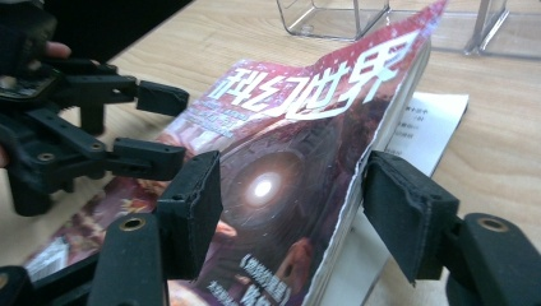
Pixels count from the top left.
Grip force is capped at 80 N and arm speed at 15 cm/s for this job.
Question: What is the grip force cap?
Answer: The grip force cap is 80 N.

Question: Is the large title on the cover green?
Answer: No, it's white.

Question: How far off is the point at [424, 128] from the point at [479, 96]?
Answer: 3.7 cm

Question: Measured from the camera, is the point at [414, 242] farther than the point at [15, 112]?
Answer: no

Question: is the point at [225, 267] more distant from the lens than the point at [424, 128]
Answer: no

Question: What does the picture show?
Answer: Black gripper fingers are around a Chinese-language magazine with a dark reddish cover on a light wooden table, with paper beneath it and clear holders behind.

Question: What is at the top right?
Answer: It is a clear, transparent holder or tray sitting on the table.

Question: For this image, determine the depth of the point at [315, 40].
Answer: 25.2 cm

